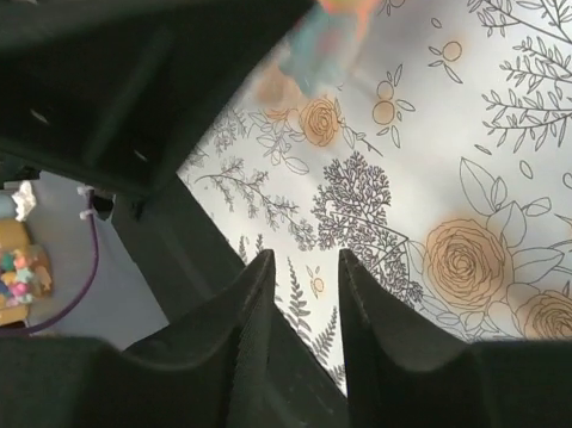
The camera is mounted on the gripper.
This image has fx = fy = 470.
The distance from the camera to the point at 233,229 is 0.321 m.
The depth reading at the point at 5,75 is 0.124 m.
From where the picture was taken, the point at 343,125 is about 0.235 m away.
